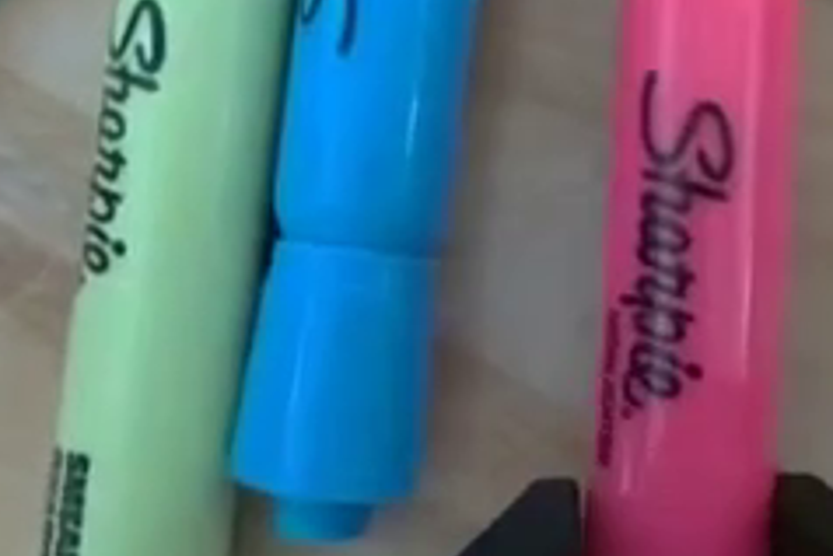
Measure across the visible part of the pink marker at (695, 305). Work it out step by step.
Actual span ≈ 1.5 cm
Edge pixels: (604, 300), (782, 311)
Span in pixels = √((782 - 604)² + (311 - 300)²) = 178 px
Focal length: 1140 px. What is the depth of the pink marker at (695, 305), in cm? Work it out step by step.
Distance = focal length · actual span / span in pixels = 1140 · 1.5 / 178 = 9.6 cm
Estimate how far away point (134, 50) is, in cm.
10.8
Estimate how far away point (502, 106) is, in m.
0.116
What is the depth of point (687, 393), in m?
0.095
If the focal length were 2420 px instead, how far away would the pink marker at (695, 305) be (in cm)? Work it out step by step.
Distance = focal length · actual span / span in pixels = 2420 · 1.5 / 178 = 20.4 cm
